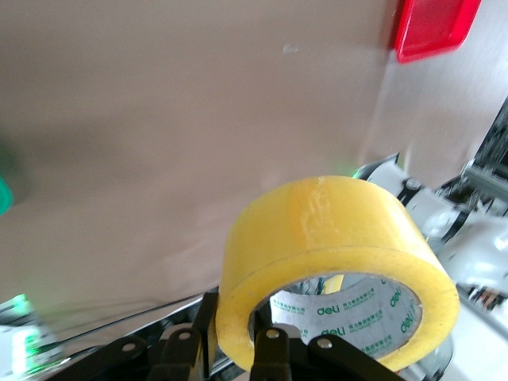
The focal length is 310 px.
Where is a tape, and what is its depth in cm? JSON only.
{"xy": [329, 225], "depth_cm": 12.6}
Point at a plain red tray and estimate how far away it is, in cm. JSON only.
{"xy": [434, 27], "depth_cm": 76.3}
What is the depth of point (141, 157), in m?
0.535
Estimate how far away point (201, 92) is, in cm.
52.8
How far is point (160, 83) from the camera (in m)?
0.484
